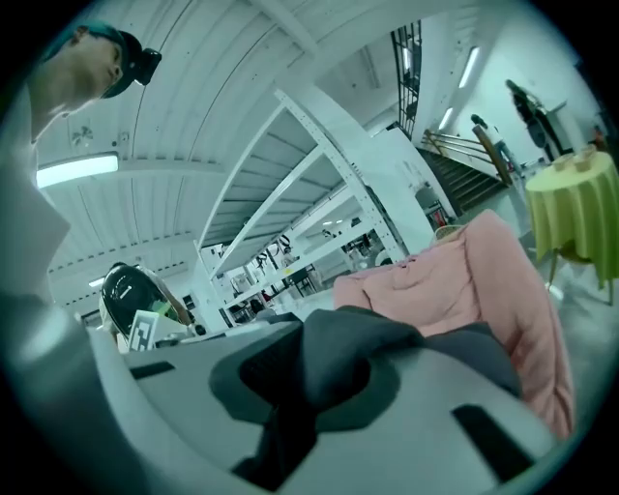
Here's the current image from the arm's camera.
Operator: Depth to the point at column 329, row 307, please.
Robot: 1.06 metres from the camera.
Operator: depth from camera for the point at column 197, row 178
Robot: Estimated at 1.77 metres.
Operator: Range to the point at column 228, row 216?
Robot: 1.44 metres or so.
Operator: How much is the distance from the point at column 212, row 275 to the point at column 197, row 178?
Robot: Best guess: 1.51 metres.
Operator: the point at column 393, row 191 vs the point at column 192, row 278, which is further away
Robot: The point at column 192, row 278, I'd say.
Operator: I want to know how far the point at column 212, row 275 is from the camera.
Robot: It's about 1.56 metres away.
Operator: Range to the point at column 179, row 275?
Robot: That's 3.58 metres.
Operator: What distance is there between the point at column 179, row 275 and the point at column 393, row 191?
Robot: Somewhere around 5.46 metres.
